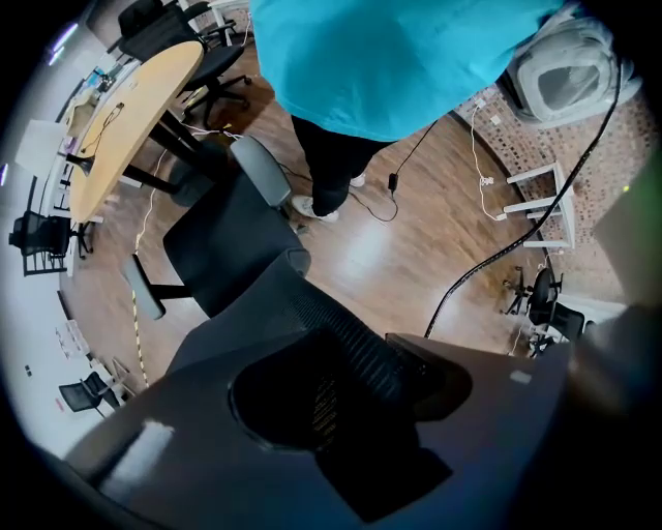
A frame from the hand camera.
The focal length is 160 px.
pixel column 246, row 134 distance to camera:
32.9 in
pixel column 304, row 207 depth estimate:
31.5 in
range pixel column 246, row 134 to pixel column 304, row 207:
29.7 in
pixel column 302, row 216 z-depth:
34.4 in
